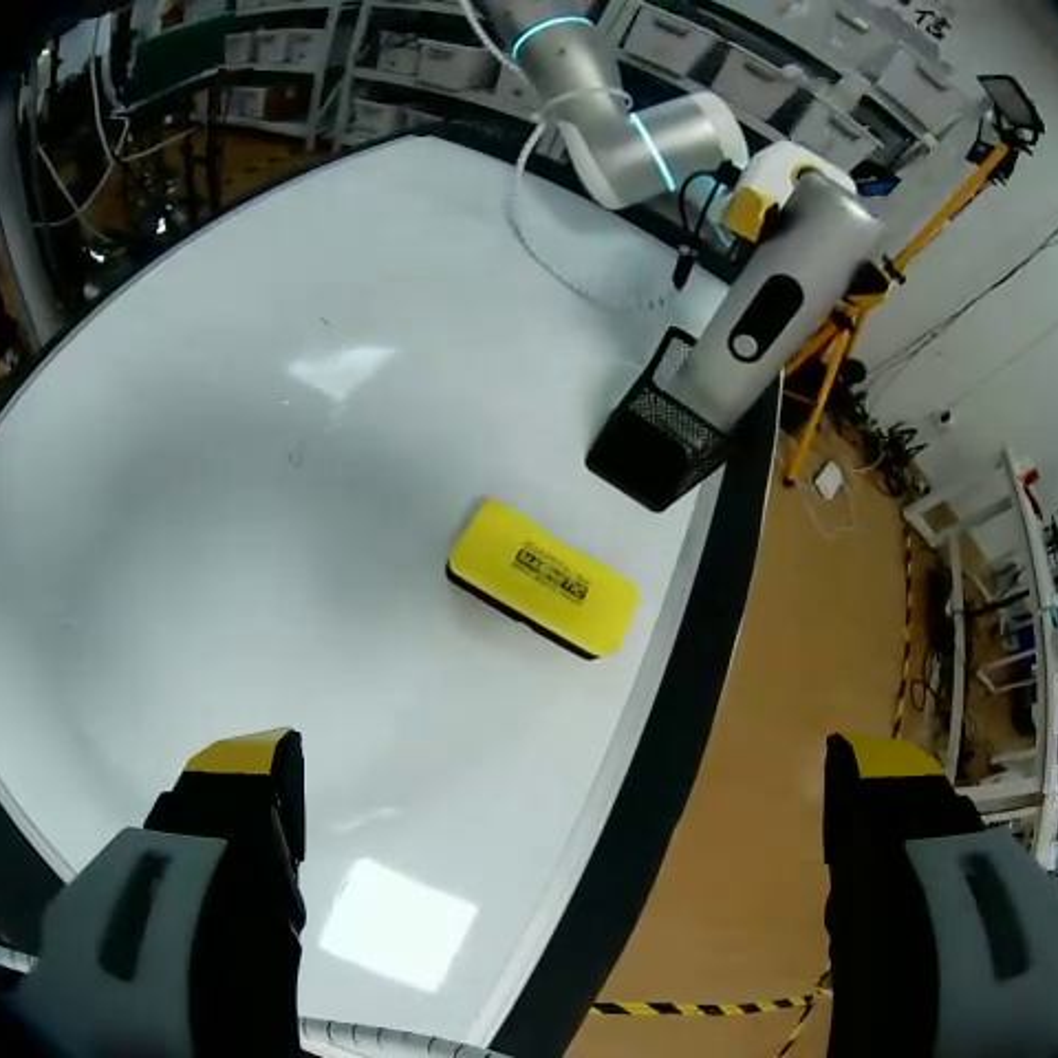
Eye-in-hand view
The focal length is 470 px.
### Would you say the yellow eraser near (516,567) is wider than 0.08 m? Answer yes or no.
No.

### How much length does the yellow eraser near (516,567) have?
It's 0.111 m long.

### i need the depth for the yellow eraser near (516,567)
Around 0.262 m.

